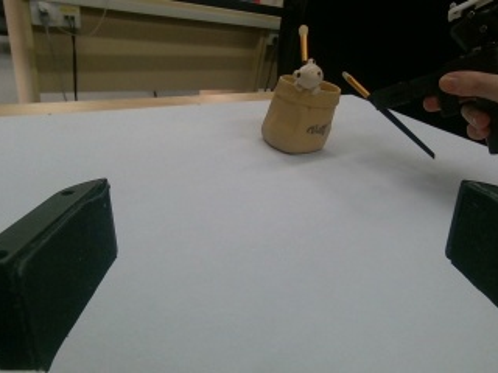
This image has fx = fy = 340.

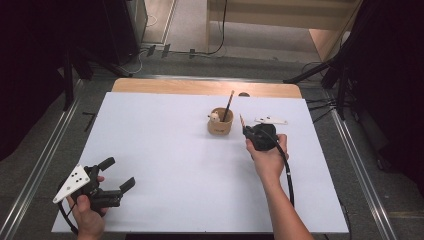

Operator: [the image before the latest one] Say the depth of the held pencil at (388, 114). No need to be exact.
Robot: 17 inches
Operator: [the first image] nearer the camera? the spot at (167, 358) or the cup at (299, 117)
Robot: The spot at (167, 358)
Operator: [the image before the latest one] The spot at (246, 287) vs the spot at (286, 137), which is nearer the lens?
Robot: The spot at (246, 287)
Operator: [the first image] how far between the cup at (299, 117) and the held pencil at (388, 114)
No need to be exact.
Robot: 5 inches
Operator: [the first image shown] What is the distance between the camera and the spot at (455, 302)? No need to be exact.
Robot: 9 inches
